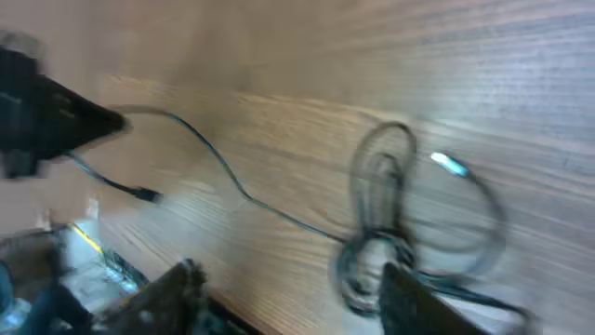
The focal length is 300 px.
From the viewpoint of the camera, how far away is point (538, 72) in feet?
0.845

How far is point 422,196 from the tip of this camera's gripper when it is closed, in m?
0.265

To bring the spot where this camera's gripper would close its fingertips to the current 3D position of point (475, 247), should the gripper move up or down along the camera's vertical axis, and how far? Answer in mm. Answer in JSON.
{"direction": "down", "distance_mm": 46}

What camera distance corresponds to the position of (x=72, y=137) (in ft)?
0.900

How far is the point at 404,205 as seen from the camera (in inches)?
13.13

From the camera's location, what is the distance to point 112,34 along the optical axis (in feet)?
2.162

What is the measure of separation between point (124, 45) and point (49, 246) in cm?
381.2

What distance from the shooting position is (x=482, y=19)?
0.277m

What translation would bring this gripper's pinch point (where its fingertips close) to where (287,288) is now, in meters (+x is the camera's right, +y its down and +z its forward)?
(-0.011, 0.145, 0.346)

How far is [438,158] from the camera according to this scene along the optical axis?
309 millimetres

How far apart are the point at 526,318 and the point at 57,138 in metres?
0.458

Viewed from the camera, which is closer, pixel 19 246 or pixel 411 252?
pixel 411 252

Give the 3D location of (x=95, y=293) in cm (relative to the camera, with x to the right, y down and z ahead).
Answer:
(-180.5, 115.2, 269.8)

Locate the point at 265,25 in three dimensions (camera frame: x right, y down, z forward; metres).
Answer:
(-0.041, -0.195, 0.419)

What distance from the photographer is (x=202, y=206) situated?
535mm

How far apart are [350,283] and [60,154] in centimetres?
34.4

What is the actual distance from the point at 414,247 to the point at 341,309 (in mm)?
134

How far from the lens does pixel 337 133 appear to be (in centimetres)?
37.2

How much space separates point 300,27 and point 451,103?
0.208 metres

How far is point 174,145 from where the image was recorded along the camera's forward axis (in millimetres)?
566

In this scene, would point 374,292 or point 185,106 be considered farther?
point 185,106

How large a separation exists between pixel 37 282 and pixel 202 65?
4001mm

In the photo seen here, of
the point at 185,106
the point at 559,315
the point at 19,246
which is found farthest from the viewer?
the point at 19,246

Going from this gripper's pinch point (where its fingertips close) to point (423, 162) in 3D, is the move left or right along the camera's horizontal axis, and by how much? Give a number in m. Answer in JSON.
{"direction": "right", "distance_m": 0.136}

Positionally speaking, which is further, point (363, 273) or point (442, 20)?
point (363, 273)

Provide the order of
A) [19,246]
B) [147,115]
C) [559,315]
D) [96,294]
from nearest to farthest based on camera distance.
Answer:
[559,315] → [147,115] → [96,294] → [19,246]

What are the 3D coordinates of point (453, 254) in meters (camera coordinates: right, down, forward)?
(0.163, 0.091, 0.310)
